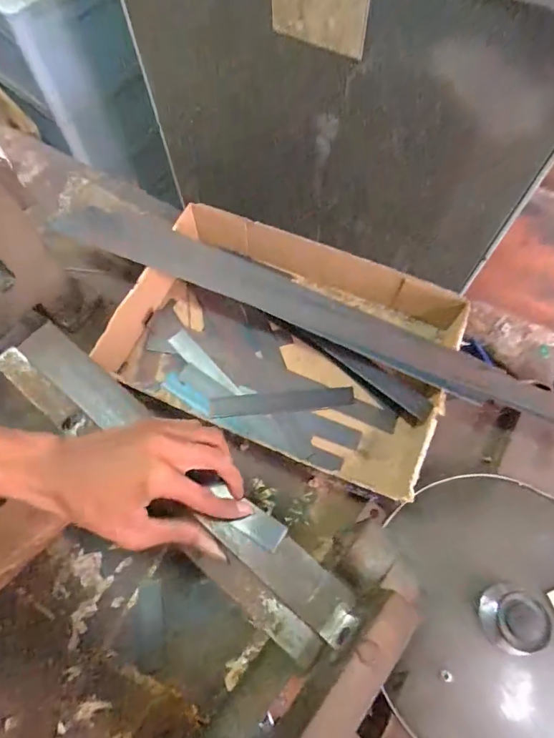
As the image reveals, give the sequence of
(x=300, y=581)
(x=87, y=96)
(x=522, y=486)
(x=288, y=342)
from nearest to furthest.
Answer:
1. (x=300, y=581)
2. (x=522, y=486)
3. (x=288, y=342)
4. (x=87, y=96)

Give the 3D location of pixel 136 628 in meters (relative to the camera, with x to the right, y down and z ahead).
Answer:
(-0.135, 0.250, 0.426)

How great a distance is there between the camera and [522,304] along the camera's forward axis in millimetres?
1449

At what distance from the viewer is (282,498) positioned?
0.478 m

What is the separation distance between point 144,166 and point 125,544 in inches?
42.28

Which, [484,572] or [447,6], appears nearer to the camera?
[447,6]

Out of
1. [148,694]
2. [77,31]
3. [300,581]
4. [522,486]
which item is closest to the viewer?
[300,581]

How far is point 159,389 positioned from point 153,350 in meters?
0.051

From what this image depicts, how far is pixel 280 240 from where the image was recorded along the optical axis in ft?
1.713

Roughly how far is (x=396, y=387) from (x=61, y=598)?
404mm

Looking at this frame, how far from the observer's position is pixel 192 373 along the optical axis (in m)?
0.526

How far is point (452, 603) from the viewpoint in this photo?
0.410 m

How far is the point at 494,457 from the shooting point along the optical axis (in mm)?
489

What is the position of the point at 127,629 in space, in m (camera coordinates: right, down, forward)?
(-0.144, 0.251, 0.426)

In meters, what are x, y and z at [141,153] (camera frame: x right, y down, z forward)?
(-0.340, -0.540, 1.109)

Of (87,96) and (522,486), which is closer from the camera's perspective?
(522,486)

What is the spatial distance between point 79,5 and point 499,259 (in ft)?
4.843

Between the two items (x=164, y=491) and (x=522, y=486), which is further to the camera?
(x=522, y=486)

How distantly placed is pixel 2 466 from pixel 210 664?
0.265m

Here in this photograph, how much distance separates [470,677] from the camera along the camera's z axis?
1.265ft

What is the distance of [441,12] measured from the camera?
0.369 metres

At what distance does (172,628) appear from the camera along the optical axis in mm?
427

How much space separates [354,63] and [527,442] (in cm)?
44.4
